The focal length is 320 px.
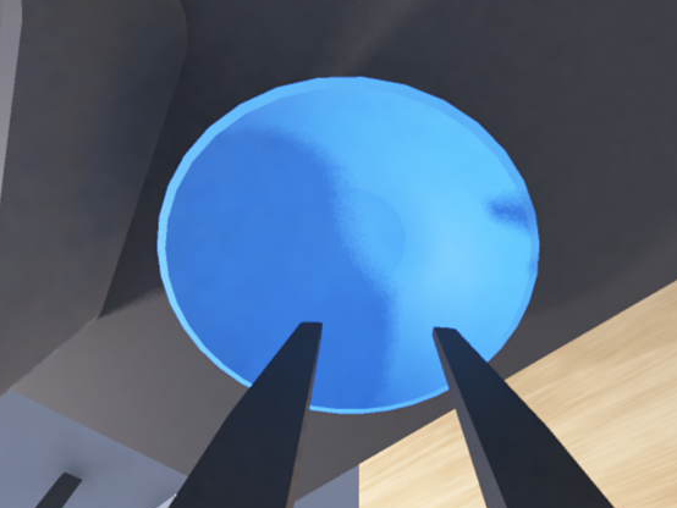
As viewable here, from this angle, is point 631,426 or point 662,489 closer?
point 662,489

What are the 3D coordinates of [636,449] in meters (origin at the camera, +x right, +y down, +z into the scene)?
(0.244, 0.161, 0.245)

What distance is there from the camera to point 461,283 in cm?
16.4

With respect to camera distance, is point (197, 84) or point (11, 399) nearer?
point (197, 84)

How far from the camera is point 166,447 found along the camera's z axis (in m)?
0.274

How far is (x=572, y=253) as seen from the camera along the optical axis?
0.175 meters

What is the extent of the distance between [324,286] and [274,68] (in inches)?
4.47

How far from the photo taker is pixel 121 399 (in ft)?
0.819

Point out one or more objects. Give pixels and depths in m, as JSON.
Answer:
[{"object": "bowl", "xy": [347, 238], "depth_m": 0.176}]

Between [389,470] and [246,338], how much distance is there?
0.364m

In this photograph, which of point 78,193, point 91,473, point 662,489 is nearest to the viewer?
point 78,193

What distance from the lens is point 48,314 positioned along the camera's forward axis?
0.155 m

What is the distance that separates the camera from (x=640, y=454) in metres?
0.240

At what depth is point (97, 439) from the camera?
152.4 centimetres

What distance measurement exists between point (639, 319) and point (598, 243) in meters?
0.220

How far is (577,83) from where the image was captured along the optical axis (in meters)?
0.140

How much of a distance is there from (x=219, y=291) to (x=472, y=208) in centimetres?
13.0

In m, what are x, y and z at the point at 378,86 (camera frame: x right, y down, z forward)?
(0.013, -0.053, 0.100)
